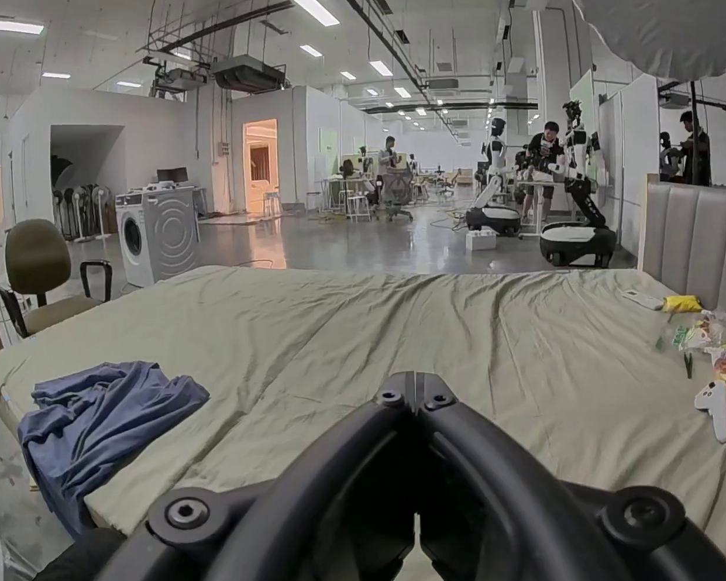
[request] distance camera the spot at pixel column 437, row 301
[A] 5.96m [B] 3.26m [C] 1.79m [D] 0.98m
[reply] [D]
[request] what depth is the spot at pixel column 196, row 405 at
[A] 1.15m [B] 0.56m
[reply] [B]
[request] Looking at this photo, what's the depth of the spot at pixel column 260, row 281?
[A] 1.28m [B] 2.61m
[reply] [A]
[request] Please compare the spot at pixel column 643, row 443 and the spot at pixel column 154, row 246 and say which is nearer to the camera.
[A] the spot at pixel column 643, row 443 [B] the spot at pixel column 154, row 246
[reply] [A]
